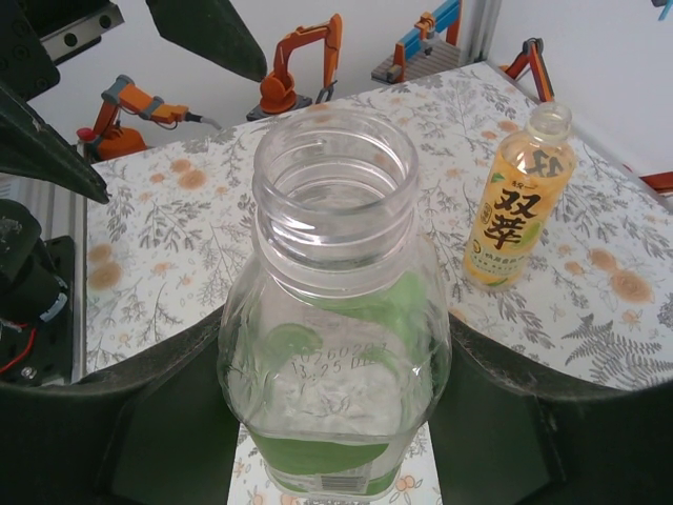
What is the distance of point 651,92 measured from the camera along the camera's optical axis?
53.5 cm

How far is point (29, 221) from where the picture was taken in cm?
40.1

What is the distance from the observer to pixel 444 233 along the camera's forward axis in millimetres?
512

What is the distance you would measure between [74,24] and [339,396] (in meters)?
0.209

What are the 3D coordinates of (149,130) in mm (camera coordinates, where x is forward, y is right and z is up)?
(699, -321, 204)

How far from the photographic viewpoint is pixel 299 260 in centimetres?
8.5

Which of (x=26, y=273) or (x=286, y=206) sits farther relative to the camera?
(x=26, y=273)

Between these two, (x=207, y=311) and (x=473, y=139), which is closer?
(x=207, y=311)

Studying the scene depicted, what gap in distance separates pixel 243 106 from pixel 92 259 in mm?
369

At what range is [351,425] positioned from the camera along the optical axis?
3.62 inches

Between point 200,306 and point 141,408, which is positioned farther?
point 200,306

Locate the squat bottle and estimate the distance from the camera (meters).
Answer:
(334,316), 0.091 meters

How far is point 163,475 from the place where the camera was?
7.3 centimetres

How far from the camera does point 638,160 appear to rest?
57.9 cm

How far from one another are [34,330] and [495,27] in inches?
33.82

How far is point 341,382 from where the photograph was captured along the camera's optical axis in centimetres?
9.1

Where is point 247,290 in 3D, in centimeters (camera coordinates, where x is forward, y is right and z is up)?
(10.2, -2.2, -1.0)

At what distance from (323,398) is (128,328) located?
430 millimetres
